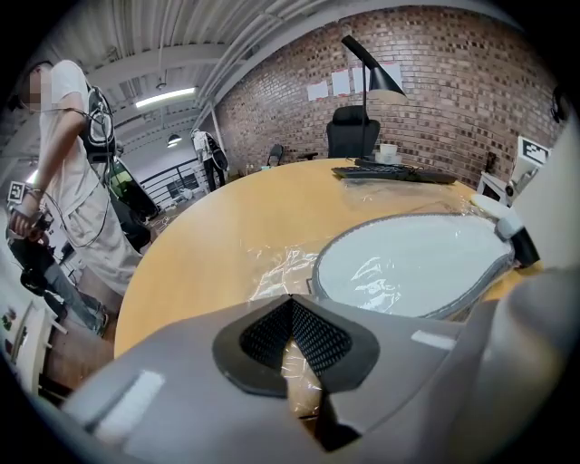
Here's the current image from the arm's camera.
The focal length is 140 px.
Estimate the camera's range to the plastic bag at (x=272, y=273). Use meters. Number only.
0.147
Which lies at a shorter distance from the camera: point (x=349, y=213) or point (x=405, y=189)?
point (x=349, y=213)
How far is point (x=304, y=106) from where the picture was taken in meters? Number only.
1.544
Is point (x=246, y=188) nearer to the point the photo was taken from than point (x=173, y=300)?
nope
what depth is point (x=255, y=169) at
Use meters. Number only.
3.279
